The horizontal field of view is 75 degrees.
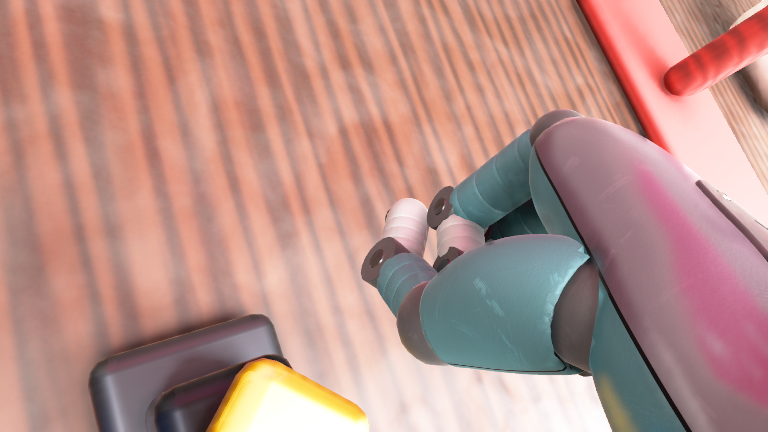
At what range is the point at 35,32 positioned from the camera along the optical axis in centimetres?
29.1

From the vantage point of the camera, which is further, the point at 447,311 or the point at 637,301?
the point at 447,311

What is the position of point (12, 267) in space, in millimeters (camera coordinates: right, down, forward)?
(-180, 25, 244)

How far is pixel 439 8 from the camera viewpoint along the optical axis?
49.3 cm

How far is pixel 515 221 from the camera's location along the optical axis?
0.539ft

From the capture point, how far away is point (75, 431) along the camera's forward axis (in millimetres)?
233

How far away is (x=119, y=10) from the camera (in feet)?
1.059

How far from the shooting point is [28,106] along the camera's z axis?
0.275m

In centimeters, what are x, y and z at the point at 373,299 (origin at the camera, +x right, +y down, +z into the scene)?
(-0.7, 5.6, 33.6)

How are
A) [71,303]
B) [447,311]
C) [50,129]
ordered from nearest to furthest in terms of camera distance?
1. [447,311]
2. [71,303]
3. [50,129]

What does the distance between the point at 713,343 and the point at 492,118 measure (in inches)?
16.48

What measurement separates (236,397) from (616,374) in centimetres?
12.1

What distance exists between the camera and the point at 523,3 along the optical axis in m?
0.576

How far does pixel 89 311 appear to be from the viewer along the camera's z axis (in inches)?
9.96

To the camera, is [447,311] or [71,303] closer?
[447,311]

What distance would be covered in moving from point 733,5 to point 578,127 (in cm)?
111.1

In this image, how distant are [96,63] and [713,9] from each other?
39.45 inches

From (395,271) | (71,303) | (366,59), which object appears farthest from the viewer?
(366,59)

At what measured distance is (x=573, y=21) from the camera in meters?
0.620

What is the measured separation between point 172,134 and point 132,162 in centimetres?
3.1

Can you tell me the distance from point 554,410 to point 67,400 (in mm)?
316

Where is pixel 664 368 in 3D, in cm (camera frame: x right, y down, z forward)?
(4.0, 2.2, 7.2)
